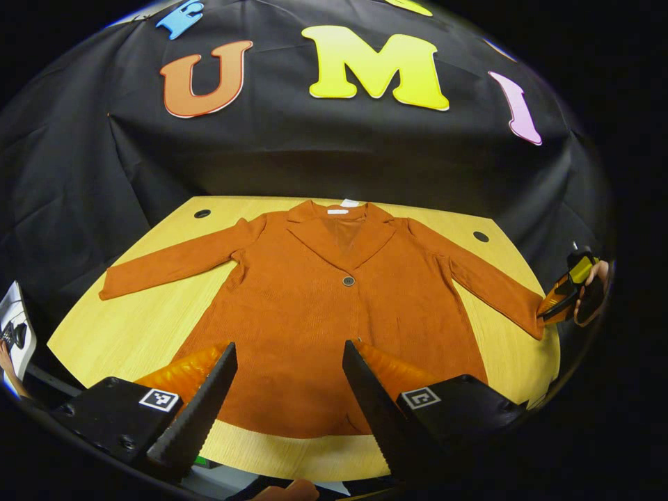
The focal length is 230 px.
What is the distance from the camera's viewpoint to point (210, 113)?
429 mm

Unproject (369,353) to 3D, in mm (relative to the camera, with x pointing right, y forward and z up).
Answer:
(25, 125, -72)

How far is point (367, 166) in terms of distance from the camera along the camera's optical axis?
542 mm

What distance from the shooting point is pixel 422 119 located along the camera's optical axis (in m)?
0.422

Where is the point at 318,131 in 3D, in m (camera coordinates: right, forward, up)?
(-0.024, 0.475, 0.330)

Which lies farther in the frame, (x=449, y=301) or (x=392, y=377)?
(x=449, y=301)

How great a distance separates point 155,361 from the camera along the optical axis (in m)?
0.208

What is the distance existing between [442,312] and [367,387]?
0.291m

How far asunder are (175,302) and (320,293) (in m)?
0.263

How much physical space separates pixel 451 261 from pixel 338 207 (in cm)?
32.6

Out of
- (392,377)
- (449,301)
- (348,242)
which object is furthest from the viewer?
(348,242)

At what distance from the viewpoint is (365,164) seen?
537mm

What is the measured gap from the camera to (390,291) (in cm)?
36.5

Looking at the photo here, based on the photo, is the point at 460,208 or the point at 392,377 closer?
the point at 392,377

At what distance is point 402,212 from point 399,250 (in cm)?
20.1

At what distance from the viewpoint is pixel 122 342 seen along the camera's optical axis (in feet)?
0.695

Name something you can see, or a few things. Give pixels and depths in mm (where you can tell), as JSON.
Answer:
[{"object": "orange jacket", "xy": [329, 313], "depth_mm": 328}, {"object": "button", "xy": [347, 280], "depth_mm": 385}, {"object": "worktop", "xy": [142, 333], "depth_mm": 240}, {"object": "hem", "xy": [295, 428]}]

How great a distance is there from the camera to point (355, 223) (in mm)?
547
